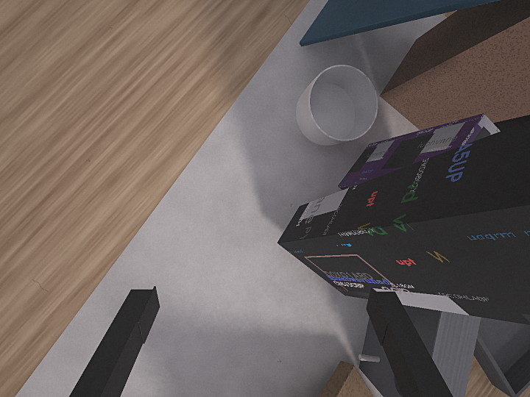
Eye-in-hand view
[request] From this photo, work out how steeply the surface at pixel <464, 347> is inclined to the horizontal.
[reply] 0 deg
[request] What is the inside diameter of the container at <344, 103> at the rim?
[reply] 5.3 cm
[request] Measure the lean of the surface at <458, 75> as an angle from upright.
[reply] 0 deg
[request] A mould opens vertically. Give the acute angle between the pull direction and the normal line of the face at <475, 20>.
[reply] 90 deg
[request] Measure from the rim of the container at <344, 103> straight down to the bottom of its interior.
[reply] 3.1 cm
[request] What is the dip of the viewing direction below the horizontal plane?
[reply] 78 deg
